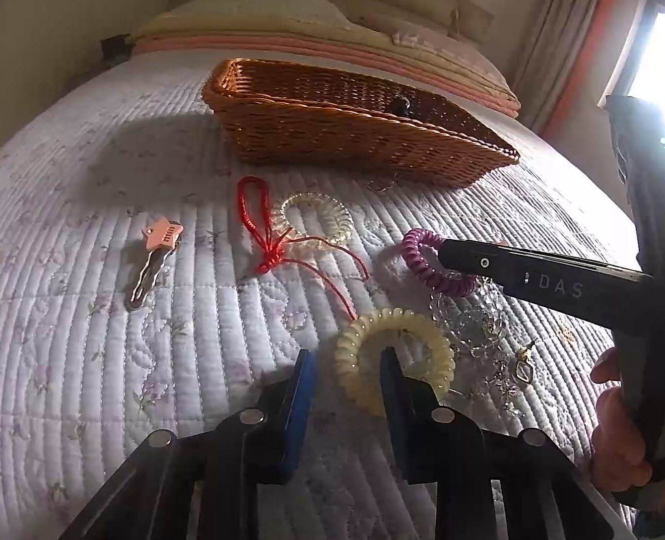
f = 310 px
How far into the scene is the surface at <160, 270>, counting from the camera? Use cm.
Depth: 13.7 cm.
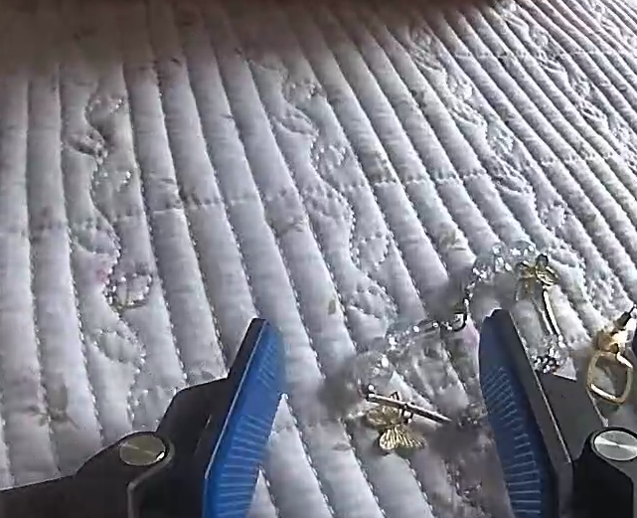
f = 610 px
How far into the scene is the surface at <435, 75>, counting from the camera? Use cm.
Depth: 22.4 cm.
